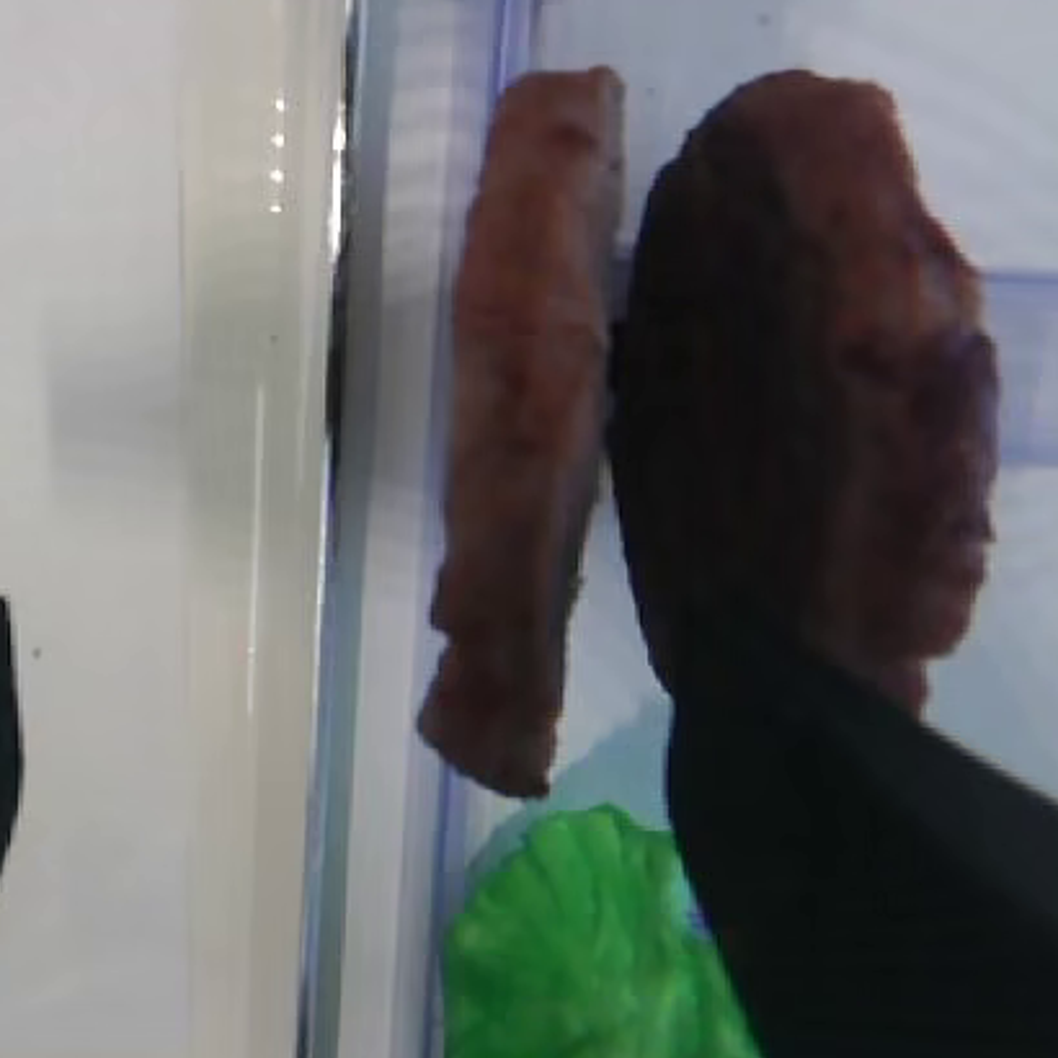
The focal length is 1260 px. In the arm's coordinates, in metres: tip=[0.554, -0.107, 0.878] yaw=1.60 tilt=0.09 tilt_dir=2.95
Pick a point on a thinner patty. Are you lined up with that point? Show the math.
Thinner patty: at (538, 434)
Spot straight below the gripper: (330, 403)
Gap right in the image ≈ 0.020 m
Gap up in the image ≈ 0.021 m (measured in the arm's xy plane; from this camera angle, the point appears below the landing spot)
Image right, in the arm's axes = (cos(yaw), sin(yaw)) = (cos(1.60), sin(1.60)) = (-0.029, 1.000)
Image up, in the arm's axes = (-sin(yaw), cos(yaw)) = (-1.000, -0.029)
Move = gap right * image right + gap up * image up = 0.020 * (-0.029, 1.000) + 0.021 * (-1.000, -0.029) = (-0.022, 0.019) m
New position = tip + move = (0.554, -0.107) + (-0.022, 0.019) = (0.532, -0.088) m
Distance to move = sqrt((-0.022)^2 + 0.019^2) = 0.029 m
Lined up (within 0.02 m)? 0.029 >= 0.02, so no
